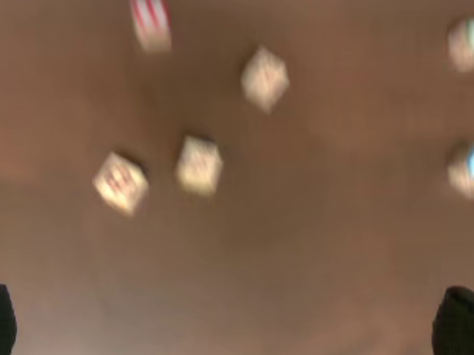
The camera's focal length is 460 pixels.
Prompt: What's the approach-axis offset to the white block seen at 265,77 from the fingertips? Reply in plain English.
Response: Projected onto the approach axis, the distance from the fingertips to the white block seen at 265,77 comes to 34.6 cm.

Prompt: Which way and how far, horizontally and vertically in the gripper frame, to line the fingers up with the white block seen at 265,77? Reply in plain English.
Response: To line the gripper up with the white block seen at 265,77 in its own frame, it should move 4.2 cm to the right and 6.0 cm down.

